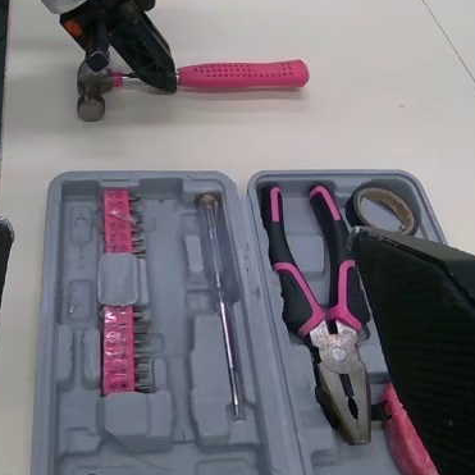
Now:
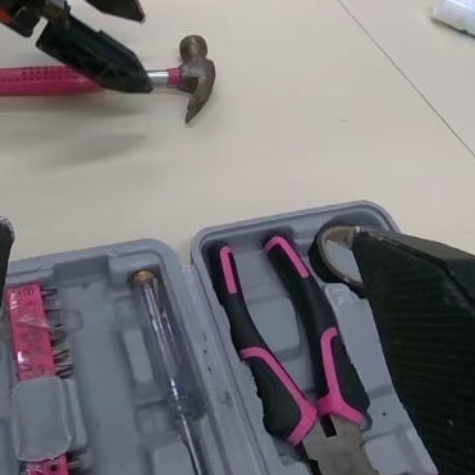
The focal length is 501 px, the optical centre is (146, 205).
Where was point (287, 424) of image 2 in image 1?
[300, 318]
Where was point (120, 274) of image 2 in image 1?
[190, 194]
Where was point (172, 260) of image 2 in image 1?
[231, 190]
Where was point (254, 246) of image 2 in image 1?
[301, 193]
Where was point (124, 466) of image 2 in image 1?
[172, 327]
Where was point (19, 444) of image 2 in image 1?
[101, 293]
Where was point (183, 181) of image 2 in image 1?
[251, 135]
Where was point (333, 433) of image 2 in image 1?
[335, 332]
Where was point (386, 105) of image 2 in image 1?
[445, 98]
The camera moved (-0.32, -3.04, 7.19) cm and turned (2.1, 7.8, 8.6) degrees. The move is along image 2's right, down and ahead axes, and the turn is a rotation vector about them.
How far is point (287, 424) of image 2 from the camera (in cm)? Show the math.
In image 1: (300, 318)
Lens distortion: small
With the camera's turn undone = (300, 318) rotated by (-2.1, -7.8, -8.6) degrees = (245, 315)
Parallax in y = 315 - 424 = -109 px
Pixels from centre = 315 - 205 = 110 px
Depth = (focal length * move down - pixels from centre * move ahead) / parallax = (501 * (-3.04) - 110 * 7.19) / (-109) = (-1523.04 - 790.9) / (-109) = -2313.94 / (-109) = 21.2 cm
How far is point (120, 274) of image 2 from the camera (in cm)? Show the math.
In image 1: (190, 194)
Lens distortion: small
With the camera's turn undone = (190, 194) rotated by (-2.1, -7.8, -8.6) degrees = (121, 211)
Parallax in y = 211 - 274 = -63 px
Pixels from centre = 211 - 205 = 6 px
Depth = (focal length * move down - pixels from centre * move ahead) / parallax = (501 * (-3.04) - 6 * 7.19) / (-63) = (-1523.04 - 43.14) / (-63) = -1566.18 / (-63) = 24.9 cm
